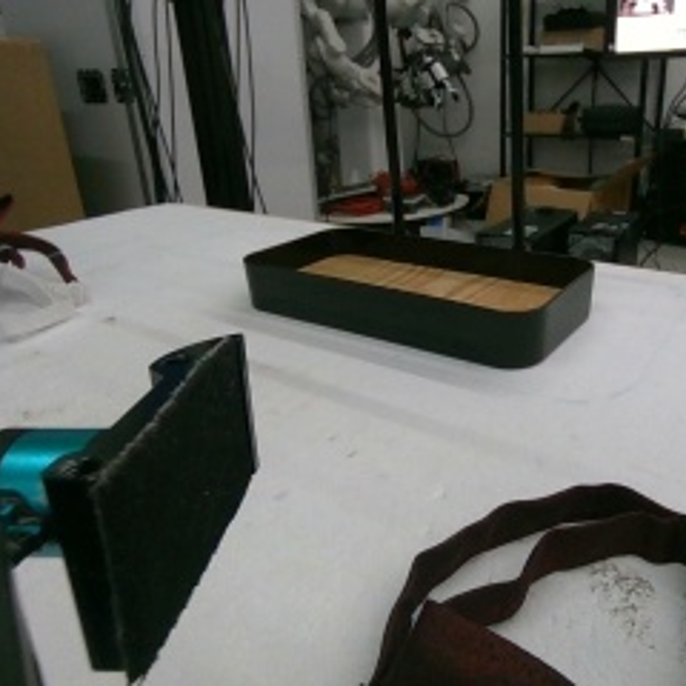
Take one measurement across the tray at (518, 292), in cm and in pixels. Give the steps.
Physical span ~ 19.7 cm
Edge pixels: (248, 275), (585, 318)
Span in pixels = sqrt((585 - 248)**2 + (318 - 275)**2) = 340 px
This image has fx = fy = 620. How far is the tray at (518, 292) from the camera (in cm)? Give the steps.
Depth = focal length * physical span / span in pixels = 620 * 19.7 / 340 = 35.9 cm
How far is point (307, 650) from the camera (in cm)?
15.8
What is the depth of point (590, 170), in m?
3.095
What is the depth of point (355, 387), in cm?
28.8
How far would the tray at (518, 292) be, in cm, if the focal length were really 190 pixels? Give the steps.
Depth = focal length * physical span / span in pixels = 190 * 19.7 / 340 = 11.0 cm
